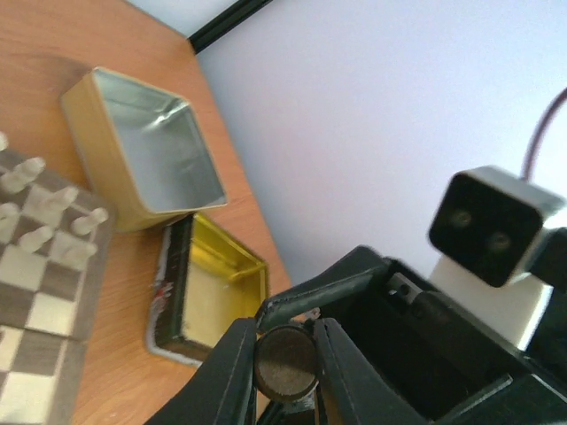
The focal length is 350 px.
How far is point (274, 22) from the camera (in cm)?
76.5
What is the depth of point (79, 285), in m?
0.300
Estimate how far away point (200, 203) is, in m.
0.544
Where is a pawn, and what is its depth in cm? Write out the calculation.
Pixel: (32, 241)
Edge pixels: (19, 246), (52, 233)
Size in pixels = √((52 − 19)² + (246 − 233)²) = 35 px
True size ≈ 2.8 cm
Distance from the camera = focal length × true size / size in pixels = 350 × 2.8 / 35 = 28.0 cm
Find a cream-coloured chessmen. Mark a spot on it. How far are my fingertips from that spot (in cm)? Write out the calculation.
Where the fingertips would meet: pixel (285, 340), depth ≈ 9.5 cm
Cream-coloured chessmen: pixel (83, 225), depth ≈ 31.5 cm
Ahead = object depth − fingertip depth = 31.5 − 9.5 = 22.0 cm
Right of the fingertips ≈ -18.2 cm
Down from the fingertips ≈ -2.4 cm
Total distance = √(ahead² + right² + down²) = √(22.0² + (-18.2)² + (-2.4)²) = 28.7 cm
